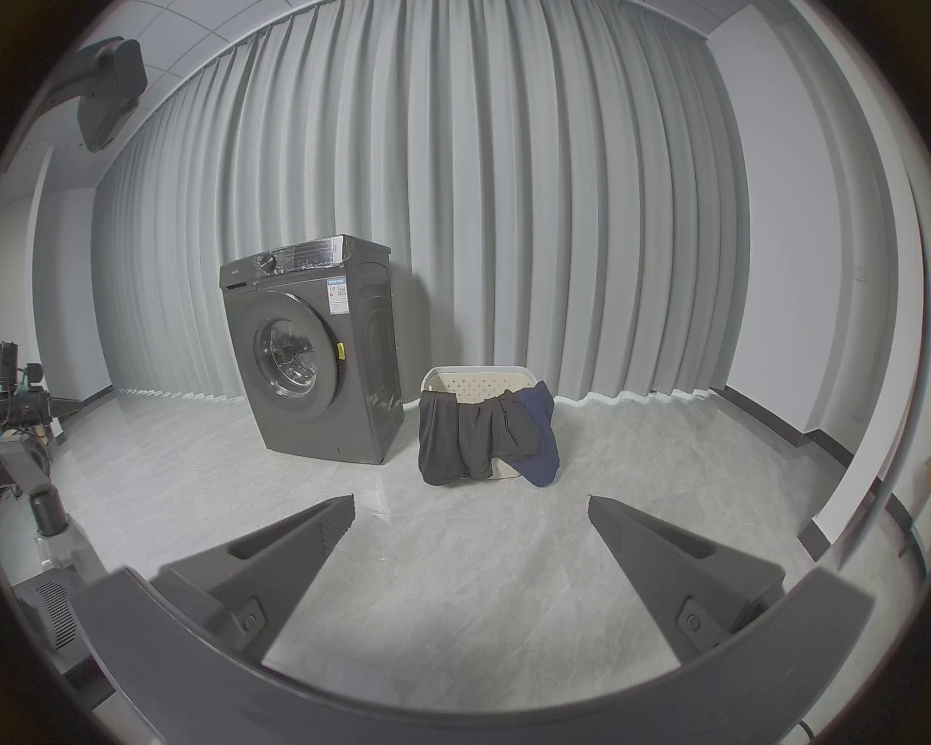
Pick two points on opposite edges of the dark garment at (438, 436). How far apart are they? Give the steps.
True size ≈ 12.3 cm
Edges: (419, 439), (458, 435)
Apparent size = √((458 - 419)² + (439 - 435)²) = 39 px
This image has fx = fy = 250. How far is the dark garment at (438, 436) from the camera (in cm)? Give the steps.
Depth = focal length × true size / apparent size = 250 × 12.3 / 39 = 78.8 cm
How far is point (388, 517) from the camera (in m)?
0.714
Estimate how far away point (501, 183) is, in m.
1.034
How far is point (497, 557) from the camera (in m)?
0.587
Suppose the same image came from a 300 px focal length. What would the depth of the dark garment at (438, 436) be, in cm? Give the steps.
Depth = focal length × true size / apparent size = 300 × 12.3 / 39 = 94.6 cm
